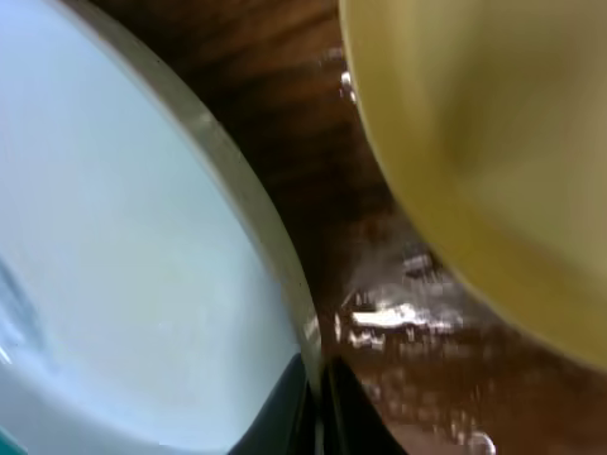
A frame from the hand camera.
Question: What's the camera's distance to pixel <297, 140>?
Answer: 11.6 cm from the camera.

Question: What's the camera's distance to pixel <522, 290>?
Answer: 11.1 cm from the camera.

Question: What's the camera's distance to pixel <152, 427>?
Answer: 16.2 cm from the camera.

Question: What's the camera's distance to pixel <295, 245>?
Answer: 13.0 cm from the camera.

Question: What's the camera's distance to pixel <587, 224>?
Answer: 10.3 cm from the camera.

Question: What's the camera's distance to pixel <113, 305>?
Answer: 14.2 cm from the camera.

